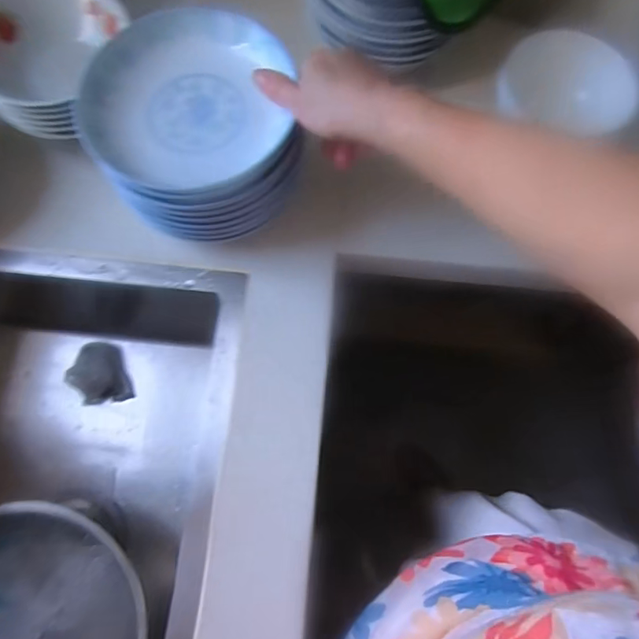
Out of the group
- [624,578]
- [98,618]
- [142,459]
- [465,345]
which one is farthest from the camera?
[465,345]

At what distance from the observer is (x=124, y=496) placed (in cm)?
56.4

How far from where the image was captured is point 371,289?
3.147 feet

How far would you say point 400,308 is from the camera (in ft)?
3.187

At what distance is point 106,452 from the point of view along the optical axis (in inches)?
23.15

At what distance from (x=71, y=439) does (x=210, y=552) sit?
312 mm

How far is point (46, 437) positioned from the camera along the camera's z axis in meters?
0.588

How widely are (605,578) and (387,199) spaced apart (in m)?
0.353

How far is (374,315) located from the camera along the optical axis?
0.973 m

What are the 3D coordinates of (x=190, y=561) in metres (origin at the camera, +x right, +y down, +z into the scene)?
(-0.108, 0.202, 0.379)

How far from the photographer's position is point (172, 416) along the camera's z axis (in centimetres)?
58.6

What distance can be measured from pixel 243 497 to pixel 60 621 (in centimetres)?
27.6

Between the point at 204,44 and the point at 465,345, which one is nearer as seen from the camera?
the point at 204,44

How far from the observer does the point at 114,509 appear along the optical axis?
56.0 centimetres

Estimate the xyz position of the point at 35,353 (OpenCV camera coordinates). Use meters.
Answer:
(-0.381, 0.046, 0.610)

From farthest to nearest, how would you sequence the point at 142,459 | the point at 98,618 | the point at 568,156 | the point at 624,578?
1. the point at 142,459
2. the point at 98,618
3. the point at 624,578
4. the point at 568,156

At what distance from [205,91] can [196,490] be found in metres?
0.350

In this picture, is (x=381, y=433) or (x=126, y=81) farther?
(x=381, y=433)

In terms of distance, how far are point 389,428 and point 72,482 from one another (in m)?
0.638

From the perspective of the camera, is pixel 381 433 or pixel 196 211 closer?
pixel 196 211

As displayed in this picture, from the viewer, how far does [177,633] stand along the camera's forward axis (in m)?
0.364

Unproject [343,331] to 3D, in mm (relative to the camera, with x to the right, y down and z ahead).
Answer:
(51, 26, 976)

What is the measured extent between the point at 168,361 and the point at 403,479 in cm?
61.9
